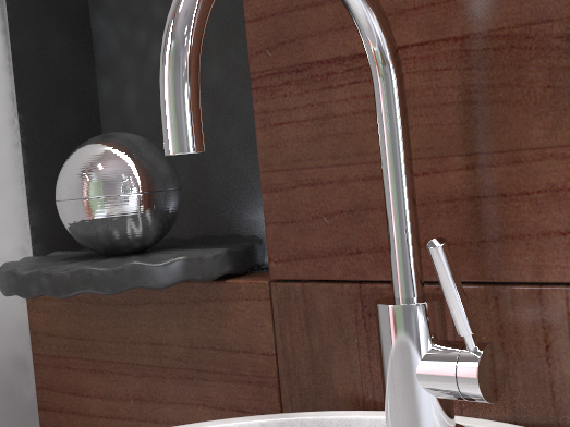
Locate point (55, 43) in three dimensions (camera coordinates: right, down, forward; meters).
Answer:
(-0.23, -0.17, 0.96)

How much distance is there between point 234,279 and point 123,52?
0.33m

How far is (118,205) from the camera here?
0.75 m

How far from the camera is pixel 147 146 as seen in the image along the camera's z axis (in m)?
0.78

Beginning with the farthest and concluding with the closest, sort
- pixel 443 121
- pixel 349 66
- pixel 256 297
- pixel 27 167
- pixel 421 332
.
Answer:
pixel 27 167
pixel 256 297
pixel 349 66
pixel 443 121
pixel 421 332

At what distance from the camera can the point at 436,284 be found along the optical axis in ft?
2.05

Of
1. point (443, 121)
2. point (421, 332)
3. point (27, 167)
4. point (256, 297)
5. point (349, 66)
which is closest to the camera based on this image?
point (421, 332)

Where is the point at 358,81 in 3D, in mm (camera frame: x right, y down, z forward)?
(49, -89, 646)

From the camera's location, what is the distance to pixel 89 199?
2.48 ft

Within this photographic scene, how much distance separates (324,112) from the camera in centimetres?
67

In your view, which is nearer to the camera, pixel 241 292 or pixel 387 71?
pixel 387 71

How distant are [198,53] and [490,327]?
0.27 m

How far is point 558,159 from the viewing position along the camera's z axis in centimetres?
56

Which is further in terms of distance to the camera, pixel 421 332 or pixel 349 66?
pixel 349 66

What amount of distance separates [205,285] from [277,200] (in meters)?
0.11

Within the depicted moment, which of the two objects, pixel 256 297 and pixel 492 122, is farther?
pixel 256 297

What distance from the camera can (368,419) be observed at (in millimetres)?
641

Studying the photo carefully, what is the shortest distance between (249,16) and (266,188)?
0.13 metres

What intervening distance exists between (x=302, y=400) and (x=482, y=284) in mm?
178

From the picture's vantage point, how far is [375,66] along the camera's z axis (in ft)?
1.85

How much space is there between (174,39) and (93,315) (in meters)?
0.47

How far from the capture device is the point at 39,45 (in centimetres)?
95

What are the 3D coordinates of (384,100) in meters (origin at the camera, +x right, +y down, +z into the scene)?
(0.06, -0.07, 0.57)
